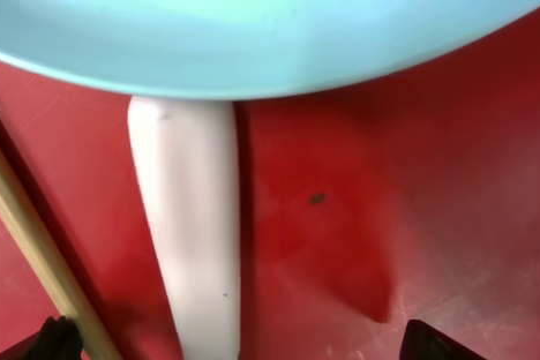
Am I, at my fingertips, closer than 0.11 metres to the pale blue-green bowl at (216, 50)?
yep

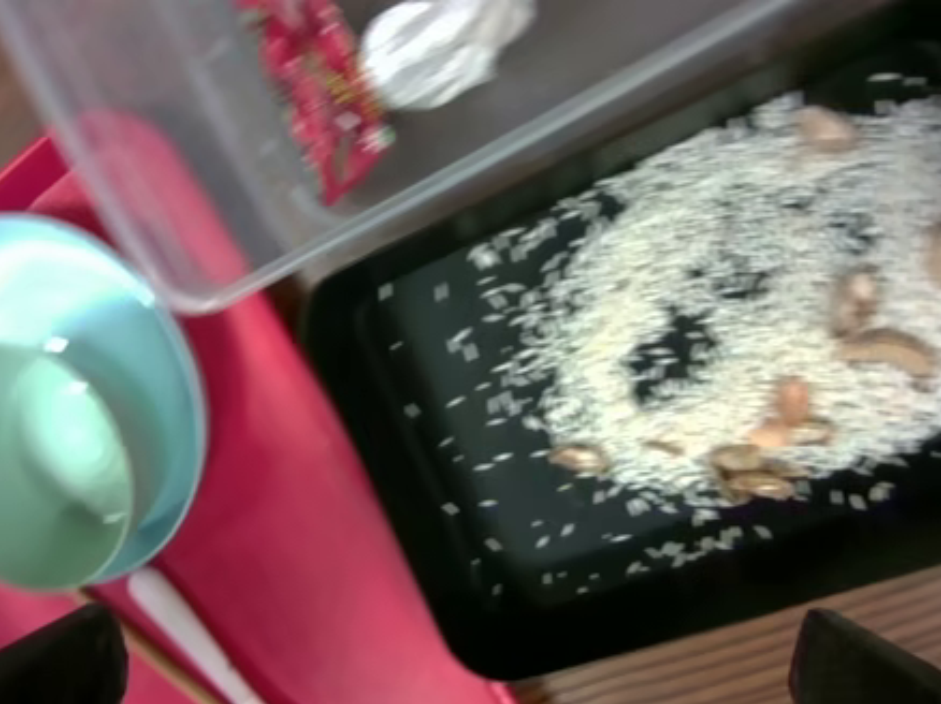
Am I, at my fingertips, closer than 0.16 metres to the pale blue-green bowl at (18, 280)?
nope

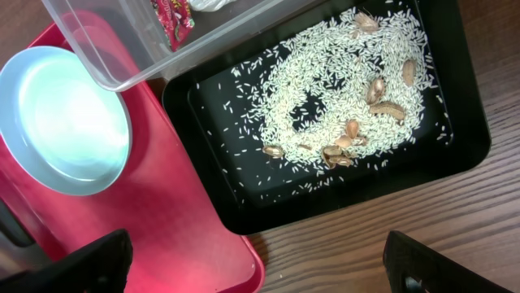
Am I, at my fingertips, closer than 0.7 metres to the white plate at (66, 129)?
yep

